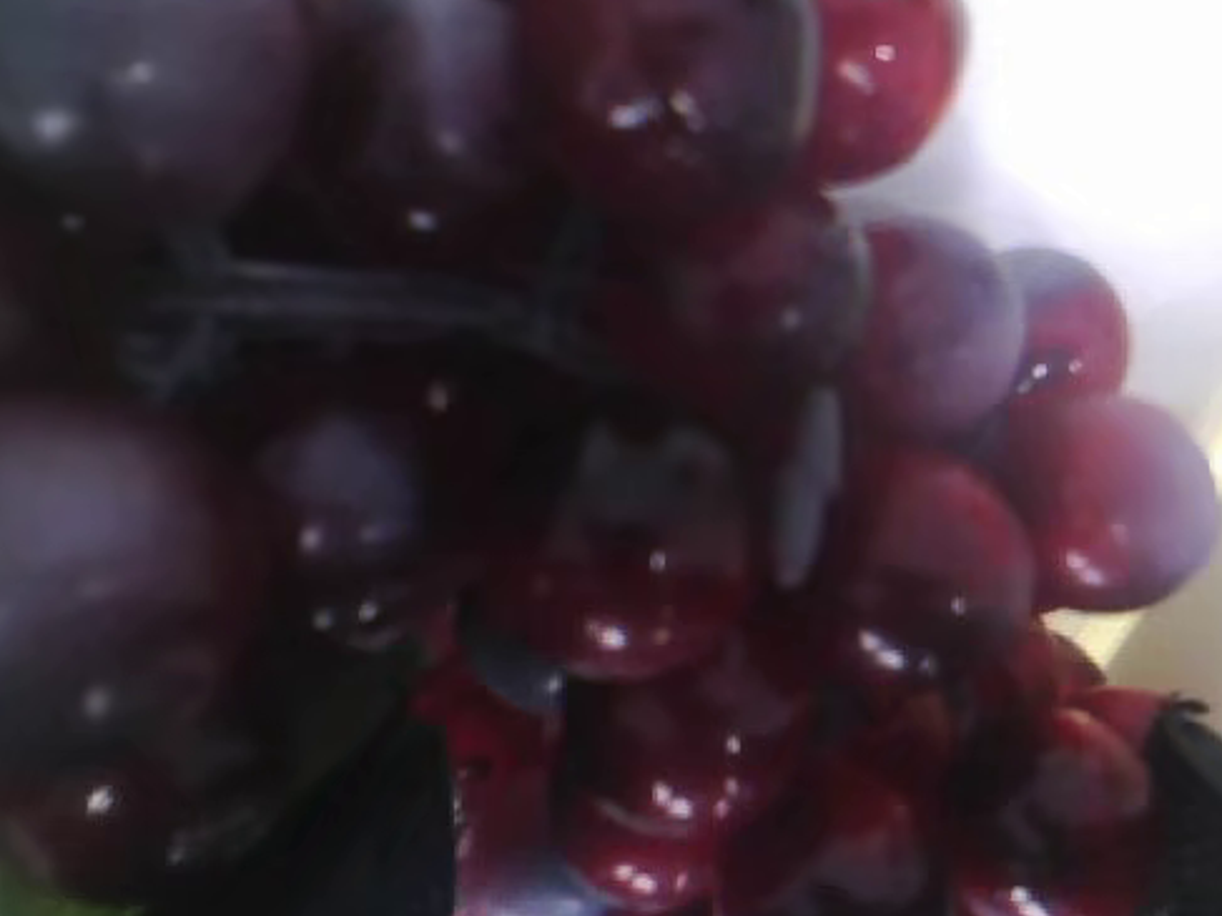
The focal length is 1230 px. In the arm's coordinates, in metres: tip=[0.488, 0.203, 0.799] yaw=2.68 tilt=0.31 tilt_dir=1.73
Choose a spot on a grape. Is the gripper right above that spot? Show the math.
Grape: at (668, 550)
Where the gripper would land: (792, 809)
Gap right in the image ≈ -0.012 m
Gap up in the image ≈ 0.045 m
Image right, in the arm's axes = (cos(yaw), sin(yaw)) = (cos(2.68), sin(2.68)) = (-0.895, 0.445)
Image up, in the arm's axes = (-sin(yaw), cos(yaw)) = (-0.445, -0.895)
Move = gap right · image right + gap up · image up = -0.012 · (-0.895, 0.445) + 0.045 · (-0.445, -0.895) = (-0.009, -0.046) m
Target = tip + move = (0.488, 0.203) + (-0.009, -0.046) = (0.479, 0.157) m
Length of the move = √((-0.009)² + (-0.046)²) = 0.047 m
Lined up (within 0.02 m)? 0.047 ≥ 0.02, so no
